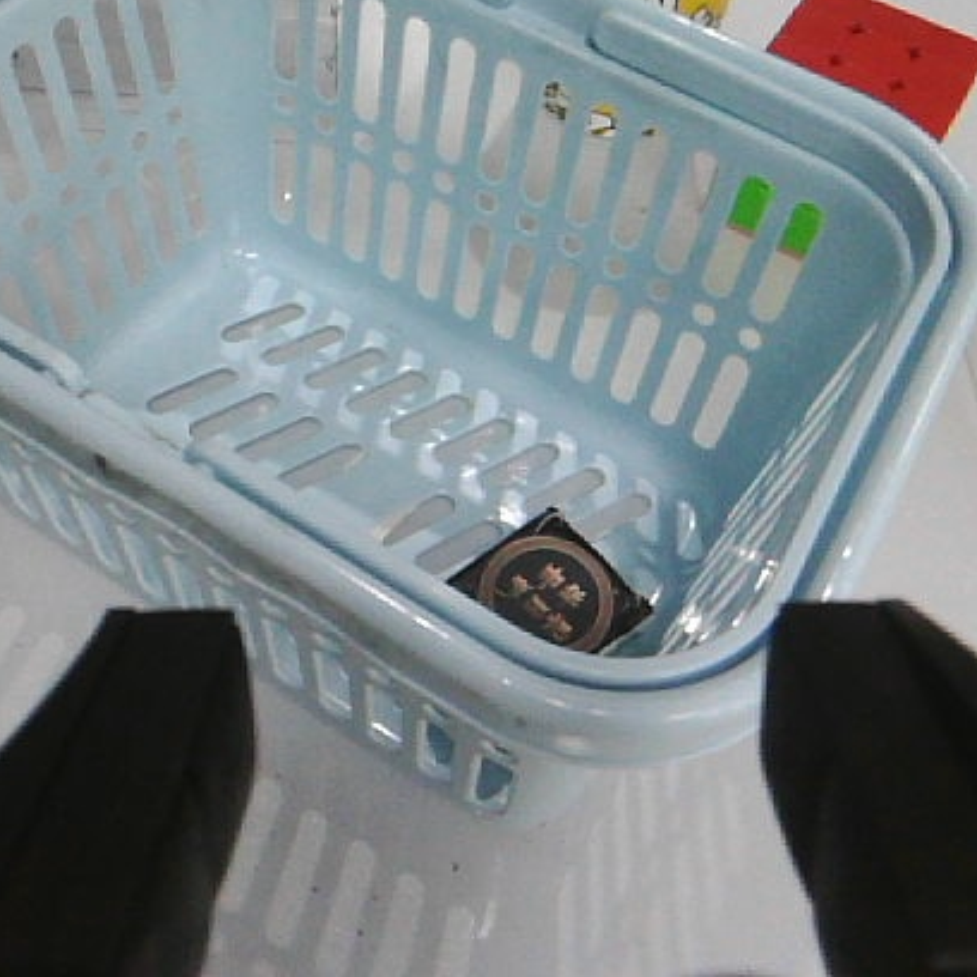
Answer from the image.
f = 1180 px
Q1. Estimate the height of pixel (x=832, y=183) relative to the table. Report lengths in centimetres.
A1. 16.6

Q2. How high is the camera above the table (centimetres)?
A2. 41.1

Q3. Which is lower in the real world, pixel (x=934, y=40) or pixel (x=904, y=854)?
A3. pixel (x=934, y=40)

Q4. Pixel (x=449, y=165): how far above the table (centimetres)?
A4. 10.2

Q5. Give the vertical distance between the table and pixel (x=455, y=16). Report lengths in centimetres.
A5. 16.3

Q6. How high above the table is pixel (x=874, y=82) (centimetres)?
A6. 9.0

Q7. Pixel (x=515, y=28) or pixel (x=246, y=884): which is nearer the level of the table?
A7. pixel (x=246, y=884)

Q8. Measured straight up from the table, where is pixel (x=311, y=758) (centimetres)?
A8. 0.0

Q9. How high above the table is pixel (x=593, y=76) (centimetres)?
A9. 16.5

